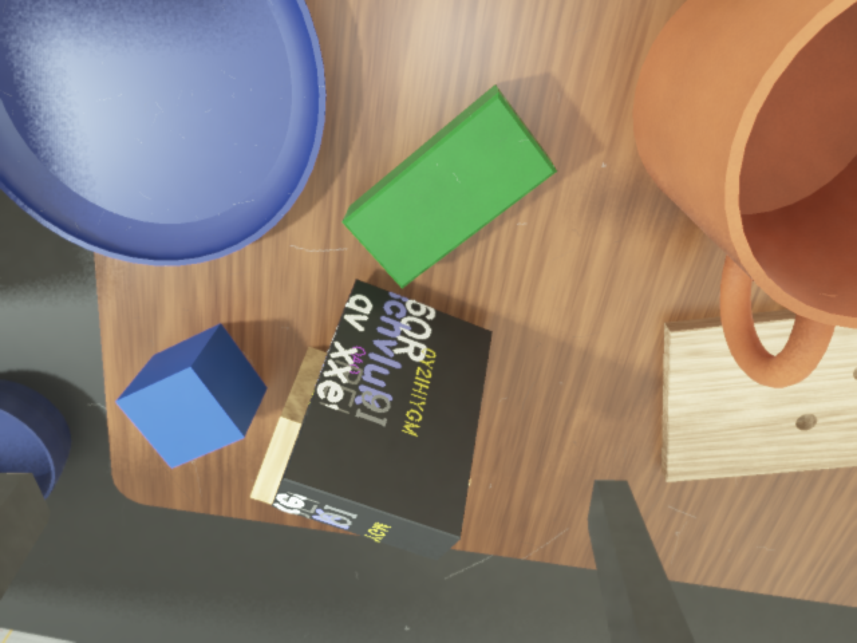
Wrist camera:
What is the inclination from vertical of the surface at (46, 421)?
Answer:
11 degrees.
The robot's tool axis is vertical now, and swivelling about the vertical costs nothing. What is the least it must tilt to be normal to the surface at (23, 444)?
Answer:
0 degrees.
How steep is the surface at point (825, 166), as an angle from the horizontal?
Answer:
0 degrees.
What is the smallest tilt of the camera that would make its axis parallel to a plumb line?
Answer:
27 degrees.
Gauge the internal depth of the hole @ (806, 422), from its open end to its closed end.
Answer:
0.6 cm.
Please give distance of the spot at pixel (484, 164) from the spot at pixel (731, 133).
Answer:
8.5 cm.
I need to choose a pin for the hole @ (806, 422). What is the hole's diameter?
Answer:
0.9 cm.
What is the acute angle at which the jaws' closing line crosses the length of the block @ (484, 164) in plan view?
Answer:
39 degrees.
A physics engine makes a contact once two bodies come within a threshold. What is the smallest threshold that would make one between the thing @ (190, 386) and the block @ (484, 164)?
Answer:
7.5 cm.
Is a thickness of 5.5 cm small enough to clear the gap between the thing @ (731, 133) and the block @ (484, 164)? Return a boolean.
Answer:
False
